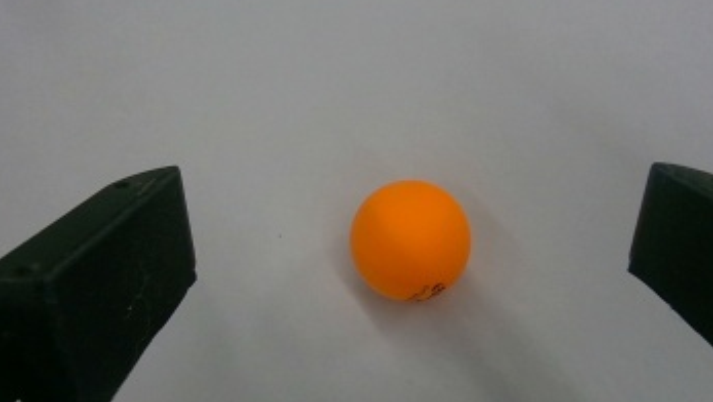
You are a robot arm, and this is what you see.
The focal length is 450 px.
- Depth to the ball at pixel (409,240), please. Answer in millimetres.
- About 134 millimetres.
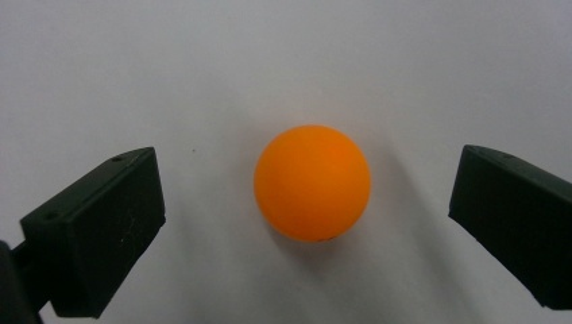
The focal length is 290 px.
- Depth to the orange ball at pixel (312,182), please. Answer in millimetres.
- About 88 millimetres.
